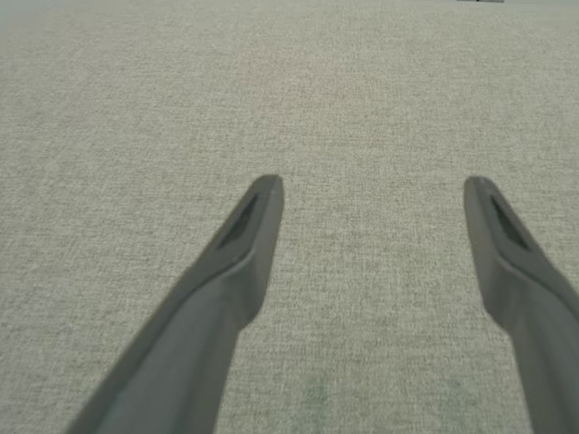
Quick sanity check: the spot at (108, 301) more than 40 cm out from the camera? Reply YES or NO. NO.
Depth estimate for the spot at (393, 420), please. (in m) The depth is 0.150 m.
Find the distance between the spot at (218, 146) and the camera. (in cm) Estimated at 23.9 cm.
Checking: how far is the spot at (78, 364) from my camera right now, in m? Close to 0.174 m.
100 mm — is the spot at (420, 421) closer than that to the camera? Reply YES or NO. NO.
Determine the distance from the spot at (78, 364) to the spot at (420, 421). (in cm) Somewhere around 11.9 cm.
